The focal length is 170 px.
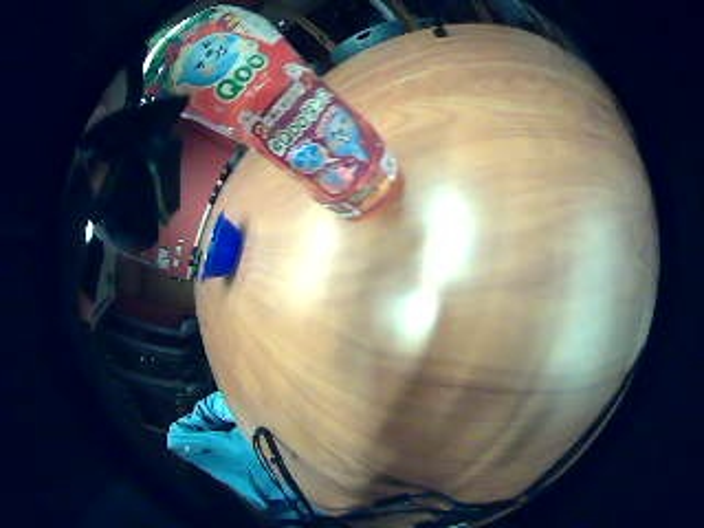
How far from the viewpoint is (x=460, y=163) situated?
0.085 meters

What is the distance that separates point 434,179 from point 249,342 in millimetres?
263

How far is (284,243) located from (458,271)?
0.168 meters

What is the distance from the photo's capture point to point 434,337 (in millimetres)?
71

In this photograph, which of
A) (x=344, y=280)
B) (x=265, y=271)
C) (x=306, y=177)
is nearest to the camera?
(x=306, y=177)

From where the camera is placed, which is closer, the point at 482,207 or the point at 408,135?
the point at 482,207

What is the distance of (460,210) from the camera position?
80 millimetres

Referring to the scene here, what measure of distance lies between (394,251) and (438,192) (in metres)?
0.045

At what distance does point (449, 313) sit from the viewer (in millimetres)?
70

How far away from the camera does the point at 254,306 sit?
0.187m

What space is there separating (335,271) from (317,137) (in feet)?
0.285

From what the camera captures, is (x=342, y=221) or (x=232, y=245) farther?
(x=232, y=245)

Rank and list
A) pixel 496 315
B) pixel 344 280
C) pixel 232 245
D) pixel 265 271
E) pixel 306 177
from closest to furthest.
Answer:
1. pixel 496 315
2. pixel 306 177
3. pixel 344 280
4. pixel 265 271
5. pixel 232 245

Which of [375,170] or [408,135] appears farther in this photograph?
[408,135]

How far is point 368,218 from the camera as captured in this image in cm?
11.6

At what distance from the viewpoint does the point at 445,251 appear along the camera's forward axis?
0.262 feet

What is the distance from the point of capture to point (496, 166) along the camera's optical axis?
7.1 cm

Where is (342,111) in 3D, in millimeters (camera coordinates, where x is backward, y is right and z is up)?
(-66, -8, 72)

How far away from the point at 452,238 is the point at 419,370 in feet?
0.229

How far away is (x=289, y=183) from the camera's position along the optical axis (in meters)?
0.220

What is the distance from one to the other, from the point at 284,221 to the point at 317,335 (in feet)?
0.462

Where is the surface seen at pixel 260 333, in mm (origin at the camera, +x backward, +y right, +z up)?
(-163, -112, -92)

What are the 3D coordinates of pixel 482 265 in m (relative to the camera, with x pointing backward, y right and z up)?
(-0.067, 0.060, -0.005)
